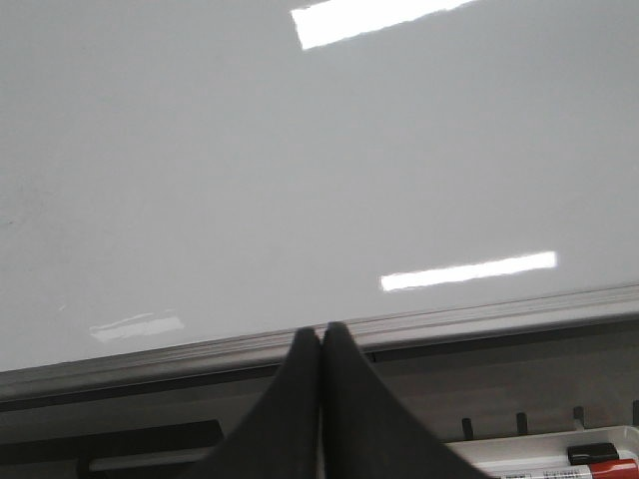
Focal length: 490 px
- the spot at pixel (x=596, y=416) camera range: 0.37 meters
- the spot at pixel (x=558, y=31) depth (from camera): 0.31 meters
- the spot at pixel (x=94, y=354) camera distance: 0.36 meters
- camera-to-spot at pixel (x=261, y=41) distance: 0.36 meters
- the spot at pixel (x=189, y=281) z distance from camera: 0.35 meters
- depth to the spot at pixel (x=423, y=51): 0.33 meters
